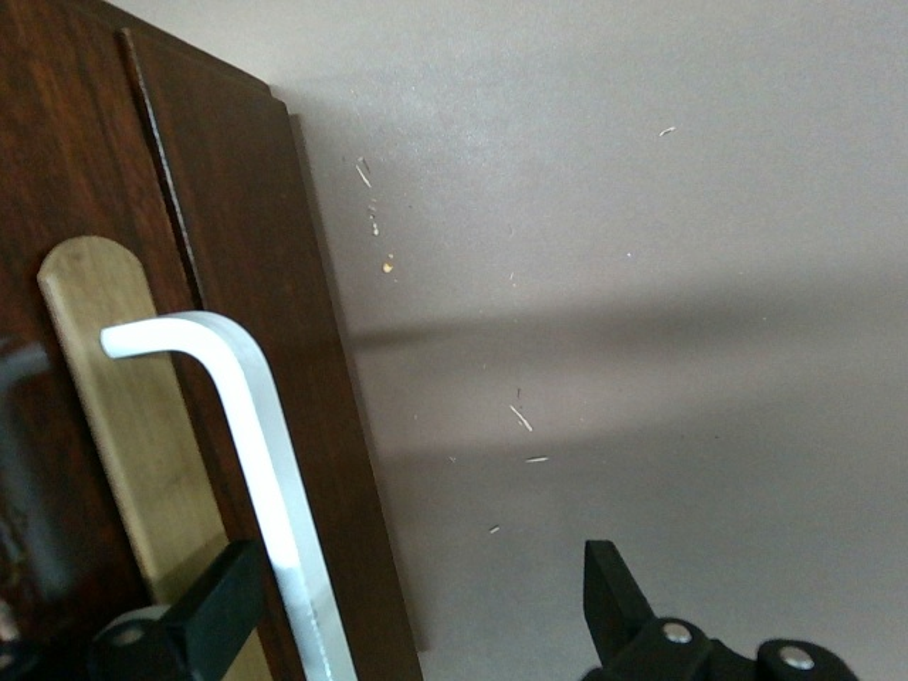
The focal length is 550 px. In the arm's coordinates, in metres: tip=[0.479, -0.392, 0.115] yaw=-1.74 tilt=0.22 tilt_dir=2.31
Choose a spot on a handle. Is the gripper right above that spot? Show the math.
Handle: pixel (209, 336)
Going straight down, the gripper lands at: (470, 407)
Offset right in the image ≈ -0.040 m
Offset up in the image ≈ 0.073 m
Image right, in the arm's axes = (cos(yaw), sin(yaw)) = (cos(-1.74), sin(-1.74)) = (-0.168, -0.986)
Image up, in the arm's axes = (-sin(yaw), cos(yaw)) = (0.986, -0.168)
Move = offset right · image right + offset up · image up = -0.040 · (-0.168, -0.986) + 0.073 · (0.986, -0.168) = (0.079, 0.027) m
Goal = tip + move = (0.479, -0.392) + (0.079, 0.027) = (0.558, -0.365) m
Distance to move = √(0.079² + 0.027²) = 0.083 m
Lined up (within 0.02 m)? 0.083 ≥ 0.02, so no
